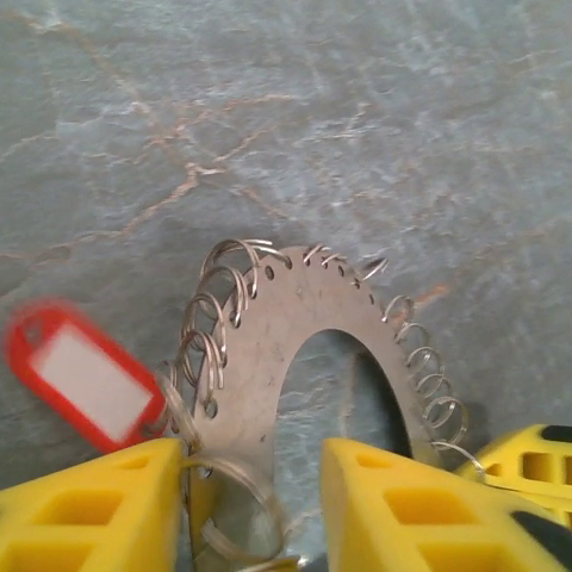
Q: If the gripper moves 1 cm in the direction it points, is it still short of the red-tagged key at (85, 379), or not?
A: yes
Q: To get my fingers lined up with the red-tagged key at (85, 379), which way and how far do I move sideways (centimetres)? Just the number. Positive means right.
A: -4.2
